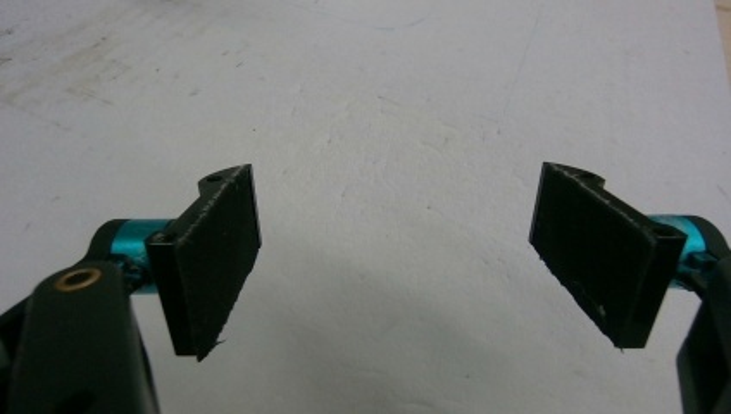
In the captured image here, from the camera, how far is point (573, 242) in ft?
0.292

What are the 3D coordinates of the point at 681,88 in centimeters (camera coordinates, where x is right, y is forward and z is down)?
(19.0, 22.3, -7.0)

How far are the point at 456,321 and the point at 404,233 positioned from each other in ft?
0.129

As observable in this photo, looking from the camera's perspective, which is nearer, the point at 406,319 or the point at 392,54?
the point at 406,319

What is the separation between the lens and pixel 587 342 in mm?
130

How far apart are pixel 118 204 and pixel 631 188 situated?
227mm

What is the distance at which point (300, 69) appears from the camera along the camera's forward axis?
21.4cm

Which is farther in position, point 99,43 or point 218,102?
point 99,43

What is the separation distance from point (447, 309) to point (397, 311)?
1.8 centimetres

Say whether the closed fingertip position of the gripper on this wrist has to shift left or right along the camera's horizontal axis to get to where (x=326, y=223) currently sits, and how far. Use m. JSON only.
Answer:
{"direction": "left", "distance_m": 0.025}

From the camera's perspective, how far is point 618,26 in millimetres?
264

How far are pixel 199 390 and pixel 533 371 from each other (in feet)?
0.355

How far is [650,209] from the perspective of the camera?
6.54 inches

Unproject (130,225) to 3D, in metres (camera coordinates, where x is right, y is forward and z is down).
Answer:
(-0.052, 0.082, 0.004)

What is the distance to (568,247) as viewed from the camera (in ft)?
0.298

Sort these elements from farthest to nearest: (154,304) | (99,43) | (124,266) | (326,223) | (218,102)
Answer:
1. (99,43)
2. (218,102)
3. (326,223)
4. (154,304)
5. (124,266)

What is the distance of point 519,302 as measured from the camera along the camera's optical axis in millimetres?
138

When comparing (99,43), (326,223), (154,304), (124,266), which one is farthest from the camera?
(99,43)

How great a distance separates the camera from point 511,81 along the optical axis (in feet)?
0.714

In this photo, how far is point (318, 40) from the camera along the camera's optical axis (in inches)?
9.14

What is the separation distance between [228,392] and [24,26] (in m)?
0.257

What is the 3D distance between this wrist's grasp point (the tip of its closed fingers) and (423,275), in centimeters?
3.8

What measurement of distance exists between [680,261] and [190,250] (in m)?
0.097

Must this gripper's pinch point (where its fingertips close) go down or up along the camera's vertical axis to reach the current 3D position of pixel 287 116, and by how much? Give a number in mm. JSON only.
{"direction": "up", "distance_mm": 52}

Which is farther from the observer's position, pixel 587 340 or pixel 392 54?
pixel 392 54

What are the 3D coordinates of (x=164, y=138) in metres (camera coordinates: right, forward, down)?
(-0.095, 0.177, -0.032)

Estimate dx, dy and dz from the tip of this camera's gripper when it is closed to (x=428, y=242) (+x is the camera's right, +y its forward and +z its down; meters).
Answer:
(0.017, 0.039, 0.008)
